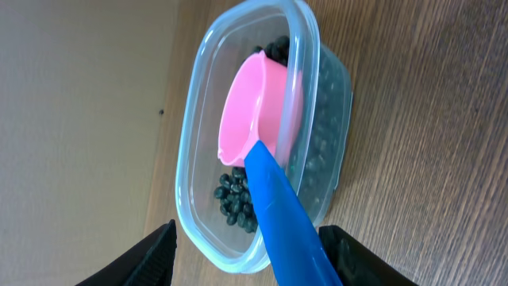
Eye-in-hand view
If I want the fingers aimed exactly at the small pink scoop, how do I shift them without going forward, in m? Number only. Positive means left and up.

-0.006, +0.038

How far are the pincers' tips from the blue handle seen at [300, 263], in m? Number only.

0.022

Would the hand remain short of the small pink scoop following a 0.11 m forward move along its axis? Write 1 for yes and 0 for no.

0

